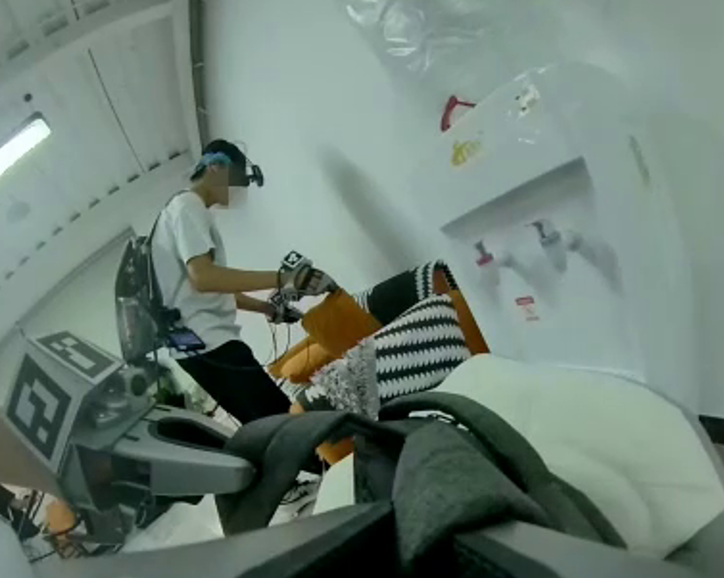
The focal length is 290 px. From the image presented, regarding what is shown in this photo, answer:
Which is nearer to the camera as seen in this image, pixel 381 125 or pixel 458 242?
pixel 458 242

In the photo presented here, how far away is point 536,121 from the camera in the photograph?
0.258 metres

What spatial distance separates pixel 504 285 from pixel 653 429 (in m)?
0.294

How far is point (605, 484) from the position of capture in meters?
0.172

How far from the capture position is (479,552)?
5.3 cm

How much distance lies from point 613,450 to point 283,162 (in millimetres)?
1822

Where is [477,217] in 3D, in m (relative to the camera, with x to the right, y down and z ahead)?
(0.156, -0.104, 0.390)

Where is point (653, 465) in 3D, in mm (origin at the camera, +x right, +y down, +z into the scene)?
(263, 145, 149)

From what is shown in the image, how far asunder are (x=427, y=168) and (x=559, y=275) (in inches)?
9.41

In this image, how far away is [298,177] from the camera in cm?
157.0

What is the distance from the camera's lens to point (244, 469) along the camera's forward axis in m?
0.175

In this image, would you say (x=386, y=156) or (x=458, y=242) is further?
(x=386, y=156)

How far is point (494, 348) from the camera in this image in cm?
48.5

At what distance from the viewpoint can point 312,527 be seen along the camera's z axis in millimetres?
73

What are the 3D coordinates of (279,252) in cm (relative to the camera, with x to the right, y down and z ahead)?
(-70.8, -32.4, 254.6)

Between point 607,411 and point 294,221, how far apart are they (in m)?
1.917

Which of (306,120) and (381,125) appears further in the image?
(306,120)

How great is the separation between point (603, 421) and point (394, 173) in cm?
93.6

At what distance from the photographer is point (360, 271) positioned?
5.054ft

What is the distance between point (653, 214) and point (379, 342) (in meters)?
0.665

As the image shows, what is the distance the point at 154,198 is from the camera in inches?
111.37

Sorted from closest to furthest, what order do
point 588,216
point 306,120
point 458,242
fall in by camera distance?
point 588,216, point 458,242, point 306,120

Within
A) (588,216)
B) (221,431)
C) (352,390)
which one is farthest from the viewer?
(352,390)
